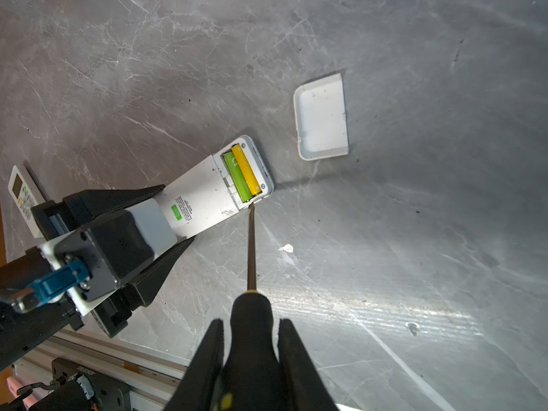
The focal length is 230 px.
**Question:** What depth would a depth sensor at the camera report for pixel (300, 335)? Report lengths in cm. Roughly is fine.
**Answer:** 21 cm

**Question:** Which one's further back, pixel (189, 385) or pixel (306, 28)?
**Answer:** pixel (306, 28)

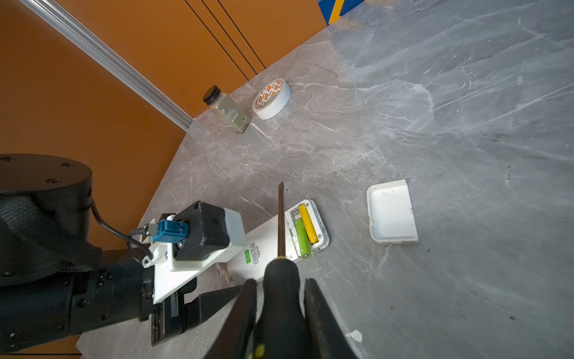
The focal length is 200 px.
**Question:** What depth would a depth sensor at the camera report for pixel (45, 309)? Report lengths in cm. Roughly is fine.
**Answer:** 14 cm

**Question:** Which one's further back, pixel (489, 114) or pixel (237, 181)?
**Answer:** pixel (237, 181)

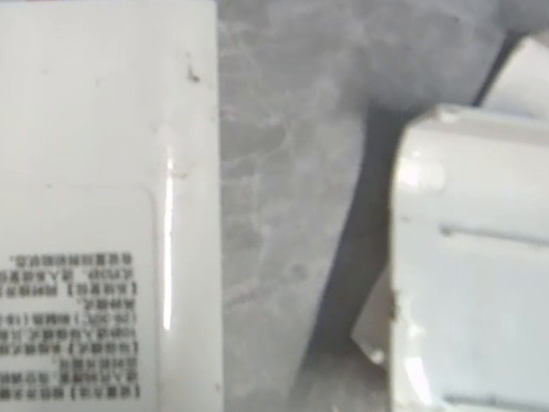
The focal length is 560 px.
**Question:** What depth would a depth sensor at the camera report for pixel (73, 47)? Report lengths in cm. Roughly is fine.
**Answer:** 8 cm

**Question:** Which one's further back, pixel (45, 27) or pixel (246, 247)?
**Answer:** pixel (246, 247)

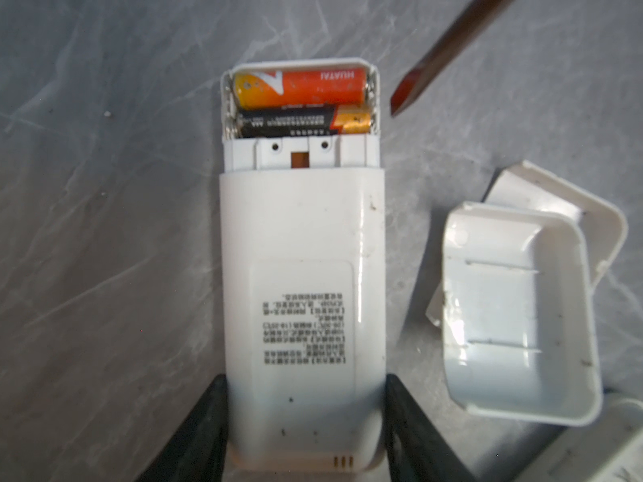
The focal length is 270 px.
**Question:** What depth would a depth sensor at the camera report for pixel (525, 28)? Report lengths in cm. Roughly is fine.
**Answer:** 9 cm

